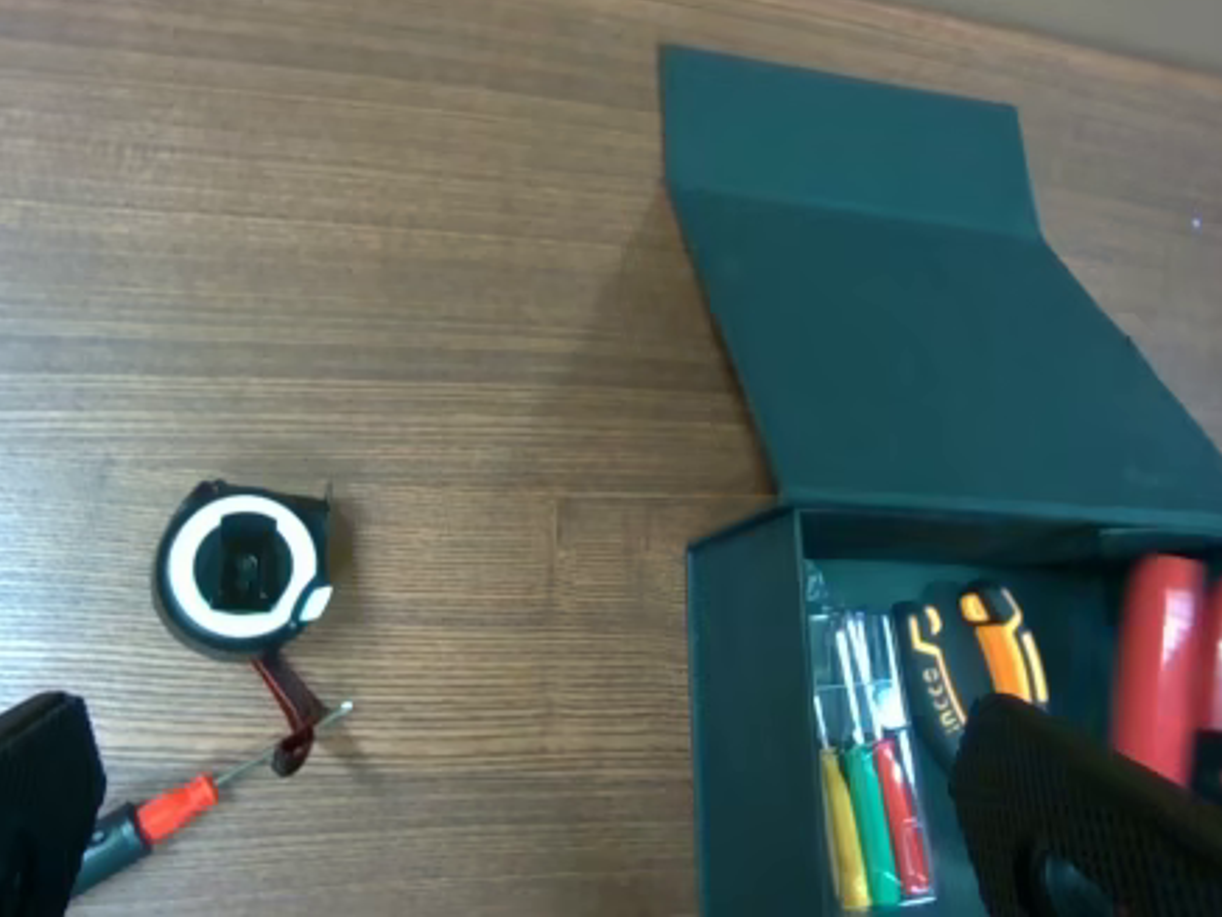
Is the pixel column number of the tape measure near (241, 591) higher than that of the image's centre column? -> No.
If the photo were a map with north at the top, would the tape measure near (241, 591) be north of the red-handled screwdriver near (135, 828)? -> Yes.
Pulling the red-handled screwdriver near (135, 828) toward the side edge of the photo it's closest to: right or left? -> Left.
